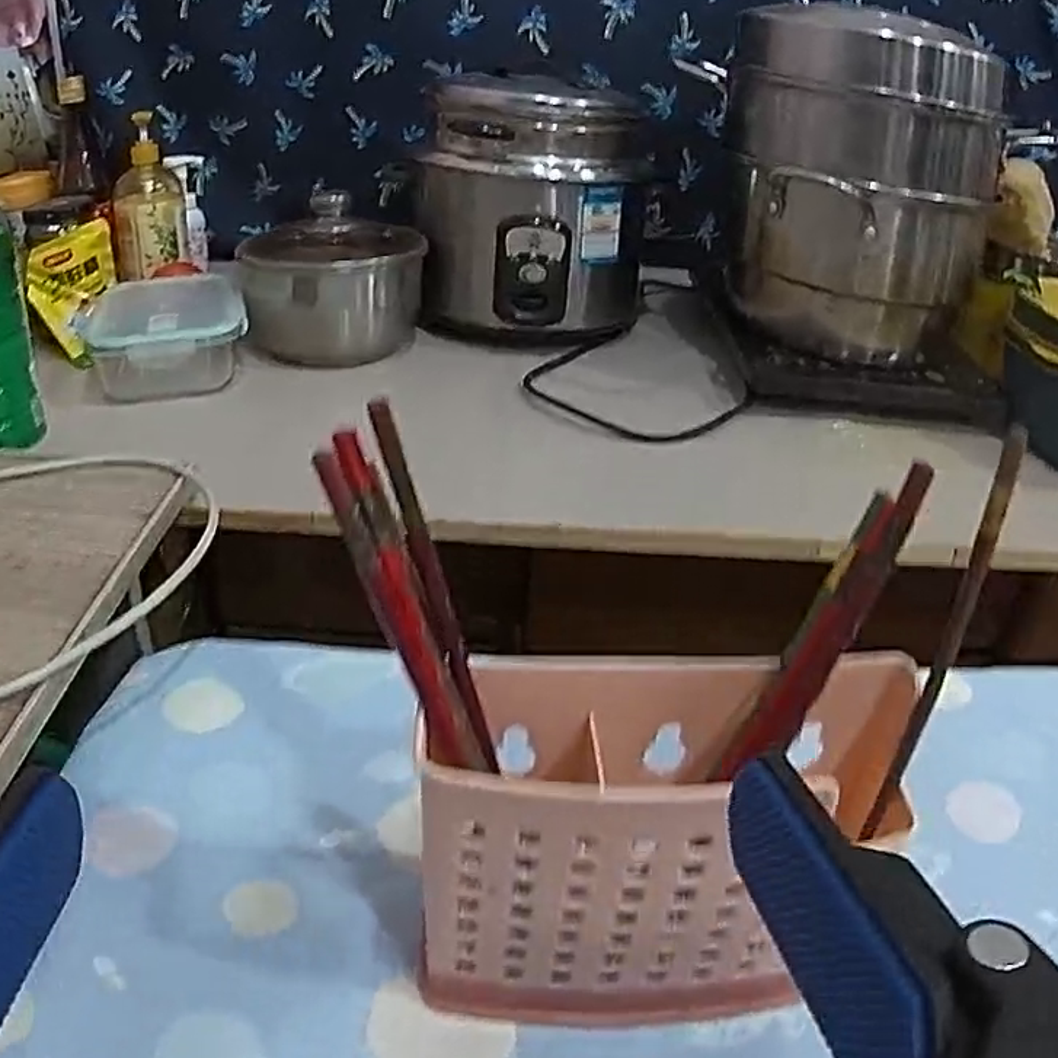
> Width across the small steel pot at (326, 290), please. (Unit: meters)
I'd say 0.174 meters.
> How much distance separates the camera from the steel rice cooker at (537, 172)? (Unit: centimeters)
Approximately 77.8 centimeters.
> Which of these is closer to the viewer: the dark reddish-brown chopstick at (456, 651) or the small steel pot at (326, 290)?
The dark reddish-brown chopstick, by the look of it.
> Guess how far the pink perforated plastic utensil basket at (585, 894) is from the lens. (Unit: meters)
0.288 meters from the camera.
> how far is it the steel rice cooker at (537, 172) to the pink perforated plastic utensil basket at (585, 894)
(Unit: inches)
My estimate is 26.3 inches.
